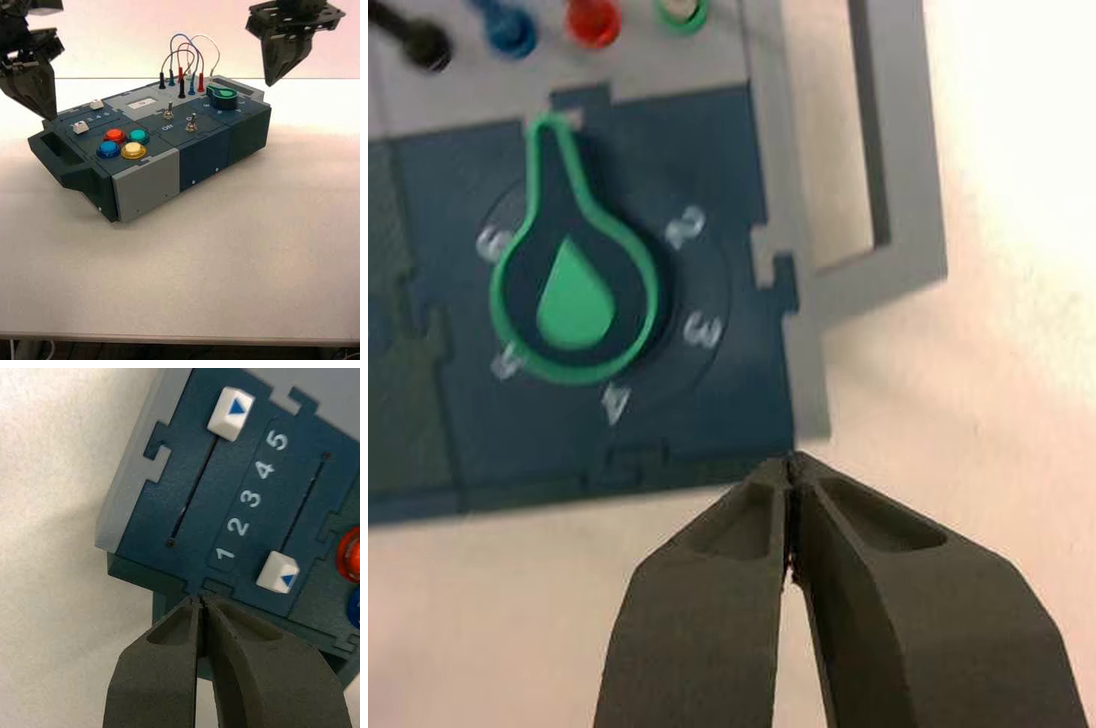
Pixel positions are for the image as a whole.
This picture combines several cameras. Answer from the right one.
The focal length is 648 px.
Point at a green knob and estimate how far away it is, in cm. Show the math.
Position in the image: (573, 288)
Edge pixels: (490, 302), (618, 221)
Size in pixels = √((618 - 490)² + (302 - 221)²) = 151 px
Actual size ≈ 3.8 cm
Distance = focal length × actual size / size in pixels = 648 × 3.8 / 151 = 16.3 cm
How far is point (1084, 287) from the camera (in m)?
0.267
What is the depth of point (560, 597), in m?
0.289
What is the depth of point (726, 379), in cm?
18.3
